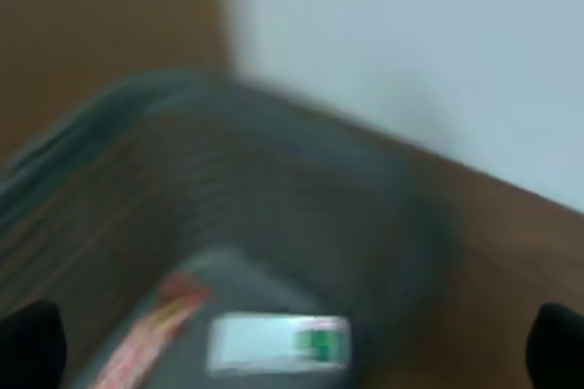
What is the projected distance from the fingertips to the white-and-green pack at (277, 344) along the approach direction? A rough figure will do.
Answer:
around 12 inches
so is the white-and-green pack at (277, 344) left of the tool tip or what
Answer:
yes
